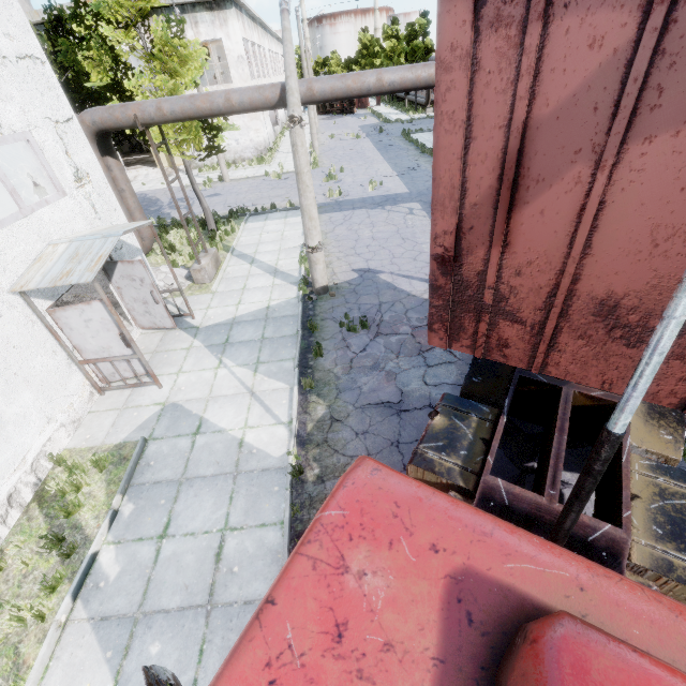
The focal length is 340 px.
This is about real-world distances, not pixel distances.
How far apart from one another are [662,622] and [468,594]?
2.40 feet

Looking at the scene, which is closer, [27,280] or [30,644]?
[30,644]

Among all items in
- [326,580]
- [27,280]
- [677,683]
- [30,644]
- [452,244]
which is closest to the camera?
[677,683]

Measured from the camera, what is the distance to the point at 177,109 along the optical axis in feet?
30.3

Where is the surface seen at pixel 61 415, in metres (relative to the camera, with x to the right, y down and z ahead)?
(-5.89, 1.51, 7.18)

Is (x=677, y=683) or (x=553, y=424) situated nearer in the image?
(x=677, y=683)

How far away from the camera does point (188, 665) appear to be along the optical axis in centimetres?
426

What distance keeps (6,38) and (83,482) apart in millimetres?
9040

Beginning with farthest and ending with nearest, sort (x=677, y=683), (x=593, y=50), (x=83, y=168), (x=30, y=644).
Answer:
(x=83, y=168) → (x=30, y=644) → (x=593, y=50) → (x=677, y=683)

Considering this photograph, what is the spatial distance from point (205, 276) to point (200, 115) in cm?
487

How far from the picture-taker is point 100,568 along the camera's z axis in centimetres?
524

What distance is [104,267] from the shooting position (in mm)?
9016

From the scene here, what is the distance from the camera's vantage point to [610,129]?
1.85 metres

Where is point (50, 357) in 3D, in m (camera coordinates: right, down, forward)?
(-6.04, 0.30, 7.09)

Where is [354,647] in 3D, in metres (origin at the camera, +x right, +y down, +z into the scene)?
(0.04, 1.20, 1.35)

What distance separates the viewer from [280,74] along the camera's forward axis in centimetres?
5019

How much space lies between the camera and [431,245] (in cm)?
281

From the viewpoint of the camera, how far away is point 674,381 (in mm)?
2543

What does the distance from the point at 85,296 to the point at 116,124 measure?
5490 millimetres

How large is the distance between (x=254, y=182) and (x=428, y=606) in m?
26.0

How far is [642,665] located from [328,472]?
5348 mm

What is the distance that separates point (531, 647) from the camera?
3.74 ft

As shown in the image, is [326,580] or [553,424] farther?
[553,424]
